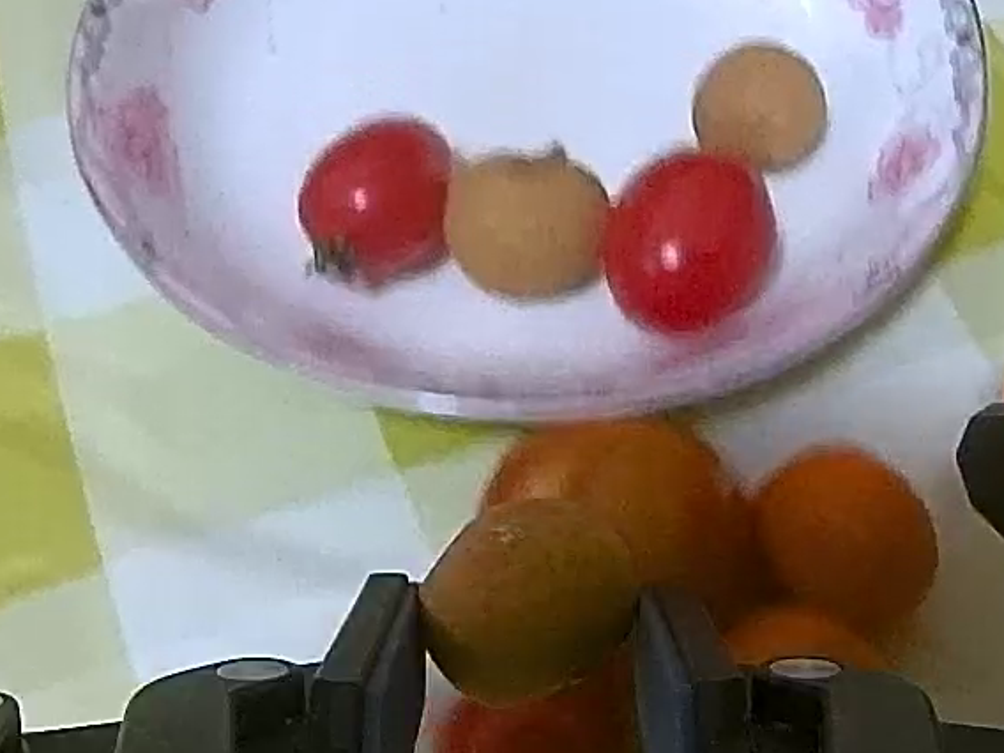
Looking through the camera, the brown fruit located at column 522, row 225 is about 23.6 cm away.
The brown fruit located at column 522, row 225 is approximately 2.8 cm in width.
